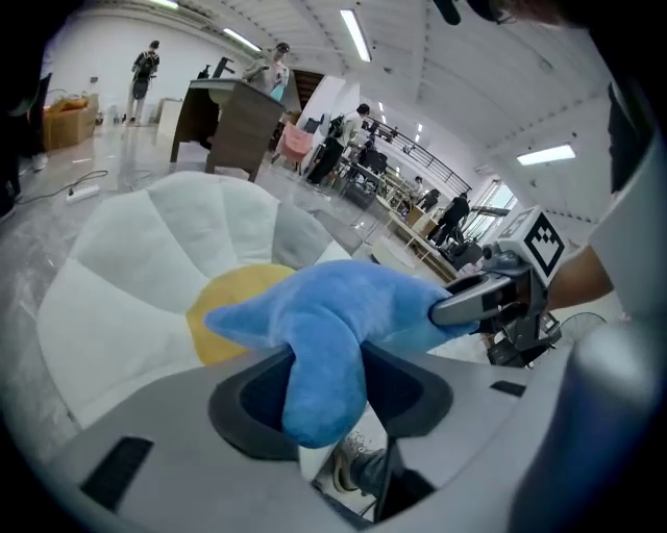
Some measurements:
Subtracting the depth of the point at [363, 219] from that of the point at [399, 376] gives -257 cm.
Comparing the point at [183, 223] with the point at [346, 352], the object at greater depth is the point at [183, 223].
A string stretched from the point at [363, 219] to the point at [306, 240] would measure 226 cm.
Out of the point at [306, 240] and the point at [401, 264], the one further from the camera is the point at [401, 264].
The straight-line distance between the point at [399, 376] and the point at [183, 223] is 54 cm.
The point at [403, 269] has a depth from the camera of 126 cm.
